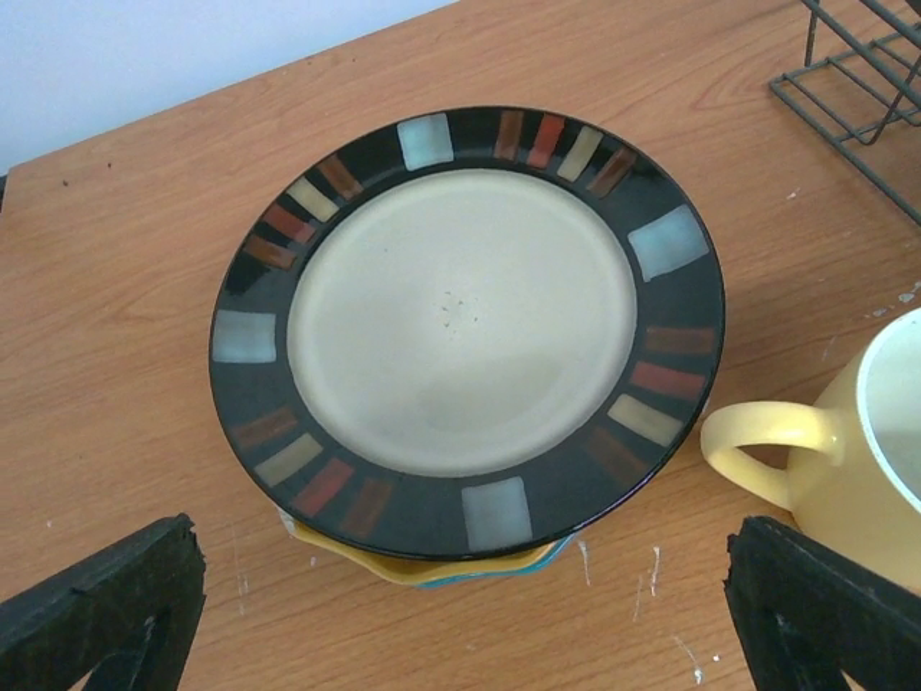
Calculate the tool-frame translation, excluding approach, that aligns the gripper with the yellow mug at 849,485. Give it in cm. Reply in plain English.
Aligning the claw with the yellow mug at 849,485 in the tool frame takes 11.8 cm right and 3.8 cm down.
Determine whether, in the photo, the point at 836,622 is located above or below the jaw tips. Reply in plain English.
The point at 836,622 appears below the jaw tips in the photo.
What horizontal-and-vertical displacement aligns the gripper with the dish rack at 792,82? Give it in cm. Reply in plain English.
Correction is 20.8 cm right and 7.6 cm up.
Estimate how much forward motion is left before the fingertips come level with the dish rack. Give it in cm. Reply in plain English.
32.1 cm or so.
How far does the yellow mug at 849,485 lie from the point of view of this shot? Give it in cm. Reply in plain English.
The camera is 16.9 cm from the yellow mug at 849,485.
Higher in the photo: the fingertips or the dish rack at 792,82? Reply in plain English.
The dish rack at 792,82 is higher in the photo.
